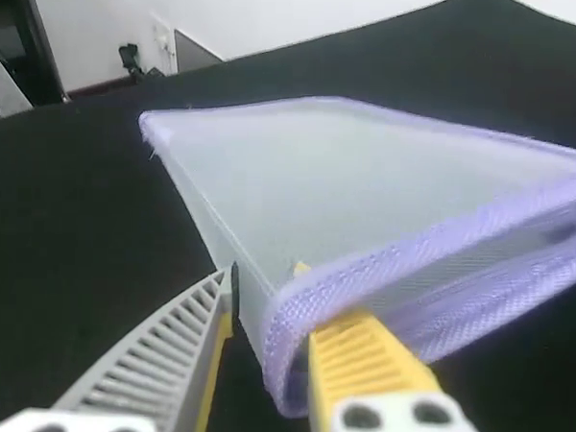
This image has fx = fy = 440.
The surface at column 226, row 373 — depth? (in cm) A rough figure will do. -> I'd estimate 18 cm.
Quick one: depth of the surface at column 492, row 29? (in cm) A rough figure will do. -> It's about 45 cm away.
Can you tell how far the surface at column 69, row 32 is from the camera? (in cm) A rough figure will do. -> Close to 147 cm.
Distance, the surface at column 492, row 29 to the surface at column 392, row 33? (in cm) A rough figure will do. -> Around 11 cm.
closer one? the surface at column 571, row 35 / the surface at column 267, row 12 -> The closer one is the surface at column 571, row 35.
what is distance of the surface at column 392, row 33 to the camera
(in cm) A rough figure will do. -> Around 44 cm.
Camera-to-surface at column 194, row 243 range? (in cm) A rough figure will do. -> The surface at column 194, row 243 sits about 23 cm away.
